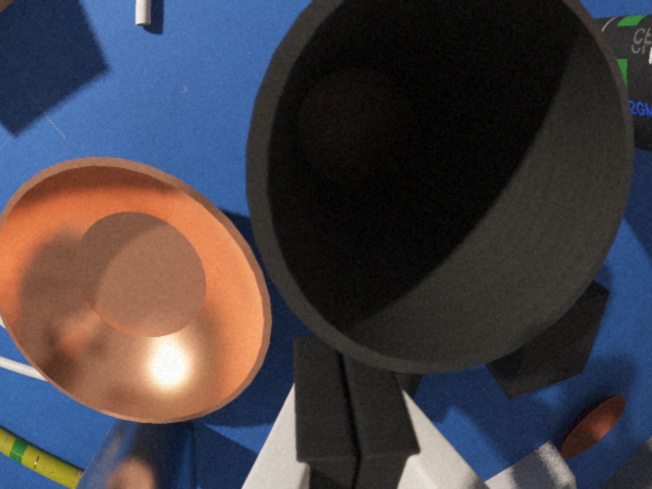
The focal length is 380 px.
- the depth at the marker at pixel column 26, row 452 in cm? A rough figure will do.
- 18 cm.
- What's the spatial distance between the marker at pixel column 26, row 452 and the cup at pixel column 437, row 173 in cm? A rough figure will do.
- 31 cm.
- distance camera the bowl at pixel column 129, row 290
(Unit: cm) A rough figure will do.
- 15 cm.
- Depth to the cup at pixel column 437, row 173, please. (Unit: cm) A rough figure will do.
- 13 cm.
